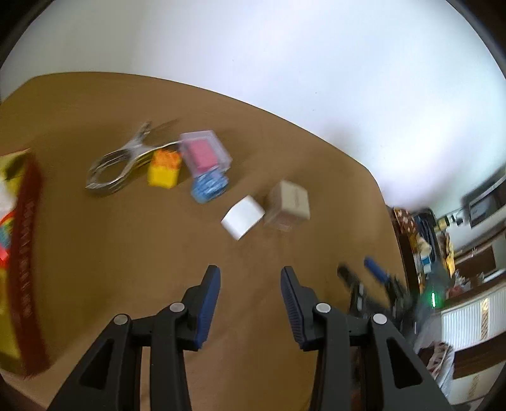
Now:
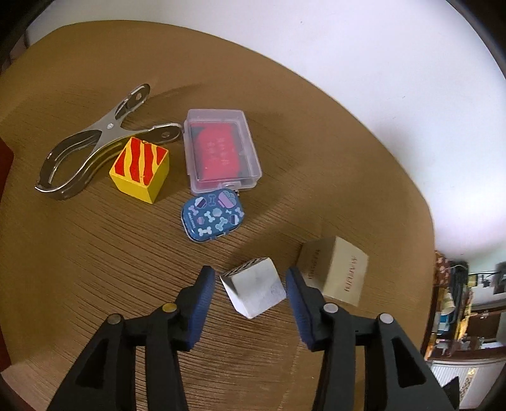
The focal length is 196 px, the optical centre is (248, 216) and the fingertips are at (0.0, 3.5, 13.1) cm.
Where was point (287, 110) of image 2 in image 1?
[237, 125]
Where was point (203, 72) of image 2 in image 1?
[178, 110]
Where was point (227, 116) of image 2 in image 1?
[202, 135]
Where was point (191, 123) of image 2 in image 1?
[184, 141]
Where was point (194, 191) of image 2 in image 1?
[195, 176]
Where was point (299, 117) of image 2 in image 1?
[245, 128]
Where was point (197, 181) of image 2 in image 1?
[197, 170]
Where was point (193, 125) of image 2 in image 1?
[185, 142]
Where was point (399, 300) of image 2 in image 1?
[358, 233]
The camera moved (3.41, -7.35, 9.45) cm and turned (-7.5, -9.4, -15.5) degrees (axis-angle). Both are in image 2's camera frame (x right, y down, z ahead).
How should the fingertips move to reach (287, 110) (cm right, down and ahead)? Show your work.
Match in image 1: (237, 125)
Lens distortion: too large to triangulate
Estimated depth: about 20.2 cm
Right of the camera: about 4.6 cm
Down from the camera: about -12.4 cm
Offset = (right, down, depth) - fingertips = (4.6, -12.4, 20.2) - (0.0, 3.5, 13.1) = (4.6, -15.9, 7.1) cm
Between the fingers? no
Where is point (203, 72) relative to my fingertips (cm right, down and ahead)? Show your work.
Match in image 1: (178, 110)
Lens distortion: significant, but it mostly cancels in the depth
With the camera's turn undone = (178, 110) rotated by (7.5, 9.4, 15.5) degrees = (243, 67)
Shift in x = 243 - 203 = 40 px
Pixels from centre = 243 - 248 = -5 px
Depth = (focal length * move right - pixels from centre * move ahead) / shift = (196 * 3.41 - (-5) * 9.45) / 40 = (668.36 - (-47.25)) / 40 = 715.61 / 40 = 17.9 cm
Right of the camera: about -5.3 cm
Down from the camera: about -16.8 cm
Offset = (right, down, depth) - fingertips = (-5.3, -16.8, 17.9) - (0.0, 3.5, 13.1) = (-5.3, -20.3, 4.8) cm
Between the fingers? no
